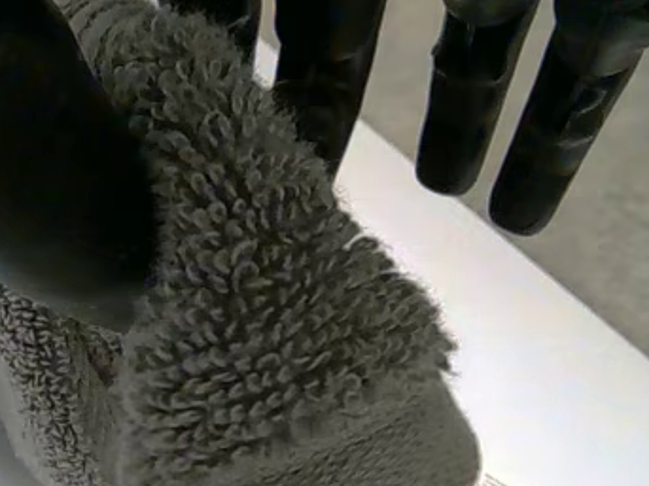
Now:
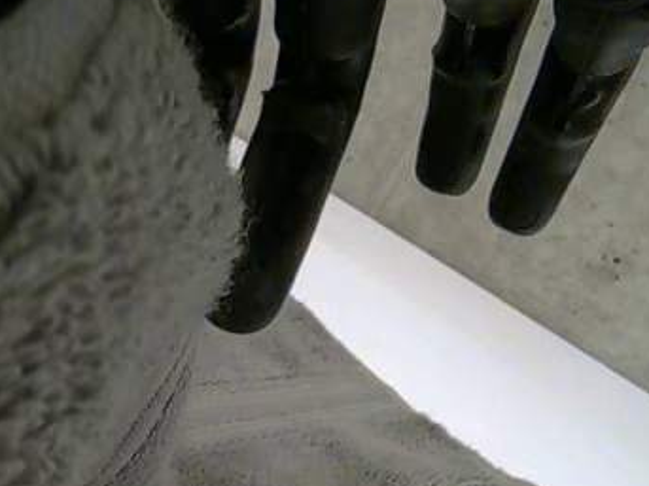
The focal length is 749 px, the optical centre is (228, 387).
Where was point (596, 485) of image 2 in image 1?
out of view
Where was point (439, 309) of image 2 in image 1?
[522, 320]
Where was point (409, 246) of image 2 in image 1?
[508, 245]
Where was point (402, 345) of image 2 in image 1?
[471, 360]
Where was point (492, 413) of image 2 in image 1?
[546, 439]
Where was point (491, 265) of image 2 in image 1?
[587, 274]
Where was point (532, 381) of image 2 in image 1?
[599, 405]
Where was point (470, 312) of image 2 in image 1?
[553, 325]
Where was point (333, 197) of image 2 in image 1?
hidden
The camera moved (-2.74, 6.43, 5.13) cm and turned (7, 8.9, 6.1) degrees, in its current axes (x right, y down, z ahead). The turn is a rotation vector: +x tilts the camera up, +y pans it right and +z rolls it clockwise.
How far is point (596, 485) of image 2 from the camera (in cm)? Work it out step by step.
Match in image 1: out of view, so can't triangulate
Depth by eye ≈ 45.3 cm
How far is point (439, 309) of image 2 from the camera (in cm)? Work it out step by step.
Match in image 1: (522, 320)
Lens distortion: small
With the camera's turn undone = (522, 320) rotated by (-7, -8.9, -6.1) degrees = (390, 389)
Shift in y = 389 - 309 = 80 px
Pixels from centre = 389 - 387 = 2 px
Depth = (focal length * move down - pixels from centre * move ahead) / shift = (749 * 6.43 - 2 * 5.13) / 80 = (4816.07 - 10.26) / 80 = 4805.81 / 80 = 60.1 cm
